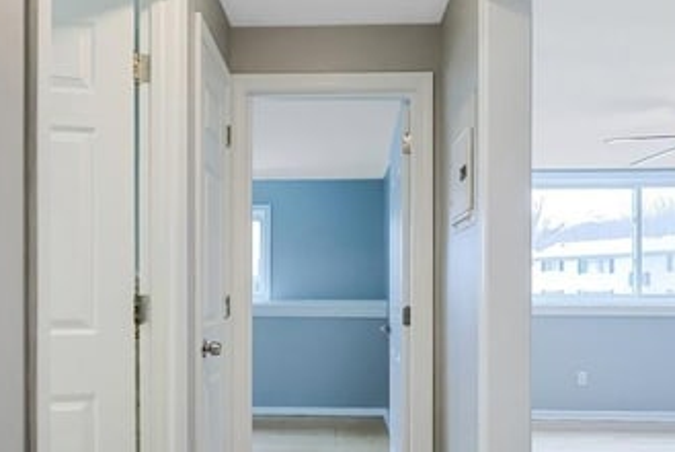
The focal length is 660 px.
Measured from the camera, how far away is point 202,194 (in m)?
2.25

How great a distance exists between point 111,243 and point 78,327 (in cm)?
26

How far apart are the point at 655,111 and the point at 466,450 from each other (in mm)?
3019

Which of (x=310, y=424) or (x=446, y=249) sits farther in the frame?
(x=310, y=424)

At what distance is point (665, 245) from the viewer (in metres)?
5.97

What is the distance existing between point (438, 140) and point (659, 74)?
1563 millimetres

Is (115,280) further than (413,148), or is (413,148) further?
(413,148)

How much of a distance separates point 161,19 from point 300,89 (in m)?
1.05

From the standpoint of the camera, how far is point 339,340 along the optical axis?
6.00m

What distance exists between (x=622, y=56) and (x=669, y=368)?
11.1 feet

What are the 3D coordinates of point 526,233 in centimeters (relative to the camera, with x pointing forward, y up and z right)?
(205, -3, 57)

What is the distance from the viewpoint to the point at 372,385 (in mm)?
5954

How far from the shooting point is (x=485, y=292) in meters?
2.04

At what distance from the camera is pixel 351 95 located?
300cm

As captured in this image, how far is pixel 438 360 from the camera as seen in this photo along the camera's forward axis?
2.85 m

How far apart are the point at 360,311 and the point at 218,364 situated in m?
3.51

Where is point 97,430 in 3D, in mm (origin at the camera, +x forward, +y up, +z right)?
(1813, -590, -695)

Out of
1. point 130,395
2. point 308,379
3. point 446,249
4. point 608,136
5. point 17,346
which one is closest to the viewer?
point 17,346

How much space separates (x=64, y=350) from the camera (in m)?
1.81

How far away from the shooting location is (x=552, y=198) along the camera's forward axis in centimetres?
606

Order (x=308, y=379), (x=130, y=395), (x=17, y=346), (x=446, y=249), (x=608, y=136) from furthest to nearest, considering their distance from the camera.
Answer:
(x=308, y=379), (x=608, y=136), (x=446, y=249), (x=130, y=395), (x=17, y=346)

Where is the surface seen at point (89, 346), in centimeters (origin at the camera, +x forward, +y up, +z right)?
(182, -35, -72)

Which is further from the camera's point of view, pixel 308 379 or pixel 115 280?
pixel 308 379
